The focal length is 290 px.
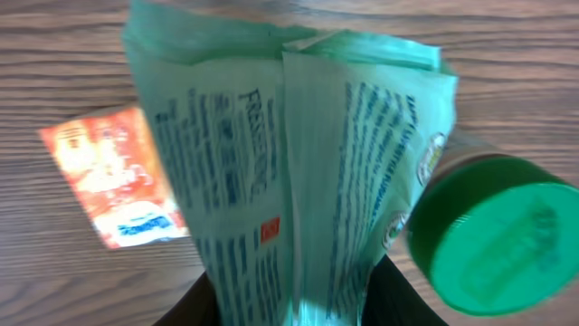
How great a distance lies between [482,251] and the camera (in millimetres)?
112

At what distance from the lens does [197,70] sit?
0.509ft

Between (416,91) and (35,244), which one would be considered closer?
(416,91)

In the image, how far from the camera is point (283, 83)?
15.0cm

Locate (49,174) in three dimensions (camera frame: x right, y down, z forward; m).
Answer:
(-0.144, 0.006, 0.173)

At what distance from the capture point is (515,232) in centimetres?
11.0

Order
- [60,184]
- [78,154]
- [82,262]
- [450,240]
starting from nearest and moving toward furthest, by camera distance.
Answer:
[450,240]
[78,154]
[60,184]
[82,262]

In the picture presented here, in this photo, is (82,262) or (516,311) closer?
(516,311)

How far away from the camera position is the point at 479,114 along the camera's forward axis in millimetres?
177

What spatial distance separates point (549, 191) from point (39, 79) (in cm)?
23.4

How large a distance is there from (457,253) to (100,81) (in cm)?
18.7

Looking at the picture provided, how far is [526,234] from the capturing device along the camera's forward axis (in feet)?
0.36

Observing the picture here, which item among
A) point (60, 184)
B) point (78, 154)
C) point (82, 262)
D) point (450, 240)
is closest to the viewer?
point (450, 240)

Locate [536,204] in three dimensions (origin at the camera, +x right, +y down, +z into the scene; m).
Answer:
(0.089, 0.015, 0.105)

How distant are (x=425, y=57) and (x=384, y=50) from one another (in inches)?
0.96

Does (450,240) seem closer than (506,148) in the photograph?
Yes

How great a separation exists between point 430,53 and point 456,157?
68 millimetres

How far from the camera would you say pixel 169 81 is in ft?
0.50

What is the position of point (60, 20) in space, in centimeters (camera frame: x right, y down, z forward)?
(-11.2, -7.0, 14.2)

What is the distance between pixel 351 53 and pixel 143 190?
0.13 m

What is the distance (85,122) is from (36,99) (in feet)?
0.15

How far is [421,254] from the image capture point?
0.12 m

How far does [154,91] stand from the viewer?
15.3 centimetres
